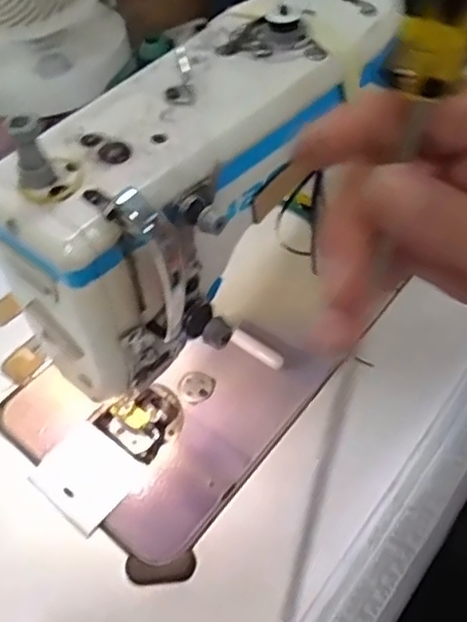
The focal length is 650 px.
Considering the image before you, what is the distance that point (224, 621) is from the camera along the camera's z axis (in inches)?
15.63

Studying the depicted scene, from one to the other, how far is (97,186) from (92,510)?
23.4 centimetres

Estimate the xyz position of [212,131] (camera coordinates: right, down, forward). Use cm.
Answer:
(-1.1, -9.6, 34.1)

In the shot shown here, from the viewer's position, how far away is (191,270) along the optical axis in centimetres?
35.3

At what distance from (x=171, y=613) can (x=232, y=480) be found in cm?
8.8

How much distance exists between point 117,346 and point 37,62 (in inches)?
18.69

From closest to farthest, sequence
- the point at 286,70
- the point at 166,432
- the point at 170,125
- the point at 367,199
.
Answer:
the point at 367,199, the point at 170,125, the point at 286,70, the point at 166,432

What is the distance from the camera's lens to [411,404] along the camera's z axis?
486 millimetres

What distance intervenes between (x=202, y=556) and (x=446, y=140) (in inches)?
12.18

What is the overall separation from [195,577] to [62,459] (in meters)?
0.12

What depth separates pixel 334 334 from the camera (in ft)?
0.69

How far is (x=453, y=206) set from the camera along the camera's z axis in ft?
0.70

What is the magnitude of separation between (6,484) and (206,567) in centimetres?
15.1

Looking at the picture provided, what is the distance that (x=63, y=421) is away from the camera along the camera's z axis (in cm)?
48.4

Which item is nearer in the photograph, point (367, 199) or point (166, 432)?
point (367, 199)

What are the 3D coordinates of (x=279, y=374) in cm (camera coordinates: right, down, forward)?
(3.5, 4.7, 49.8)

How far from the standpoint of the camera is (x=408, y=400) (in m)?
0.49

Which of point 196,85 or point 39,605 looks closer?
point 196,85

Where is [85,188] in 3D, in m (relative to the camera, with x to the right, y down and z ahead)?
(-0.071, -0.059, 0.308)

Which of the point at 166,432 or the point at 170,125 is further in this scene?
the point at 166,432

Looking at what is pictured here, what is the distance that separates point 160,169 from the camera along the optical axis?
0.32 metres

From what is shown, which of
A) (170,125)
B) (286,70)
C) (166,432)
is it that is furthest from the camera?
(166,432)

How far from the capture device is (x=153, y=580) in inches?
16.43
